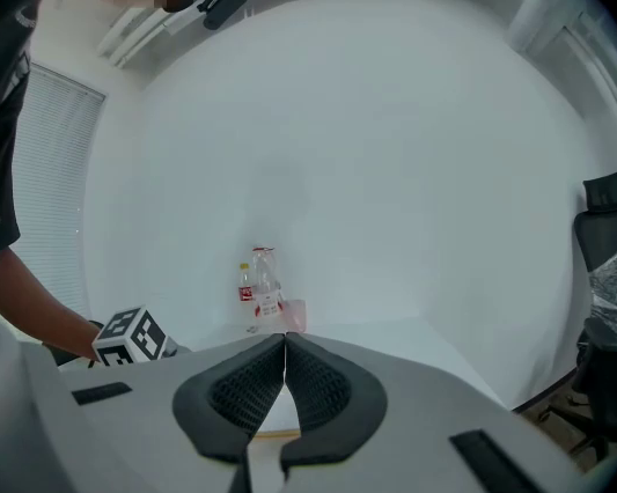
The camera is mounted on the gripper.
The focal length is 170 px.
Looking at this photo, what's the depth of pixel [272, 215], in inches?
22.5 inches
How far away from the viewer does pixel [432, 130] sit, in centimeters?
48.4 centimeters
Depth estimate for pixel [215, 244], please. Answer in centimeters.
60.9 centimeters
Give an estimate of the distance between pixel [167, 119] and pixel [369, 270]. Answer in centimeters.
127.6 centimeters
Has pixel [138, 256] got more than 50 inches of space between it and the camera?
nope
